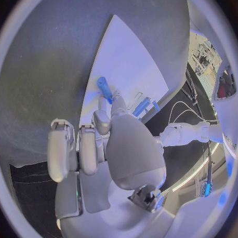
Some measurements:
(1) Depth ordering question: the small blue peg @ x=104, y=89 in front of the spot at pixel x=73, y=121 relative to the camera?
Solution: Yes.
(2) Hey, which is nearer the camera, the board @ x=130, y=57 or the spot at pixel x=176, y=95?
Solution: board @ x=130, y=57
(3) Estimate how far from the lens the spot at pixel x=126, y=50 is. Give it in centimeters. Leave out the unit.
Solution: 8.0
